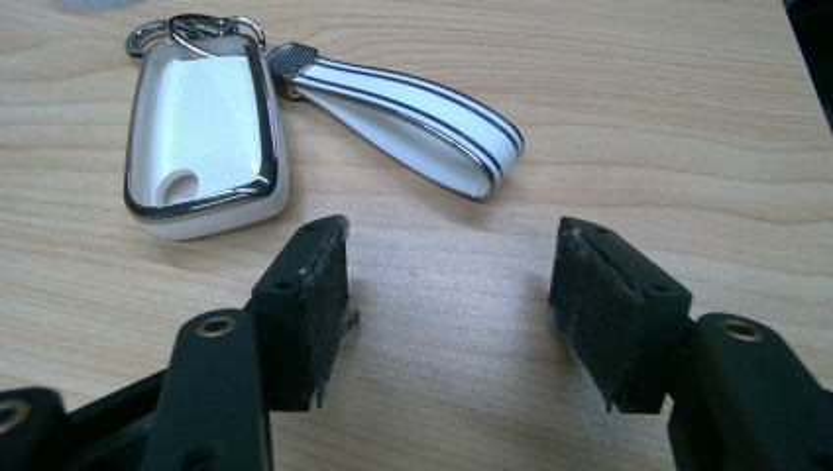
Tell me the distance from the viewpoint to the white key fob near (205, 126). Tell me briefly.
About 11.9 cm from the camera.
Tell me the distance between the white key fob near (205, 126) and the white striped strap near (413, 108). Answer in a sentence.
That's roughly 5.9 cm.
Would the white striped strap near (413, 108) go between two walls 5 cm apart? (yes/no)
Yes
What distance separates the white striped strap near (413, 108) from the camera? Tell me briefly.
About 11.8 cm from the camera.
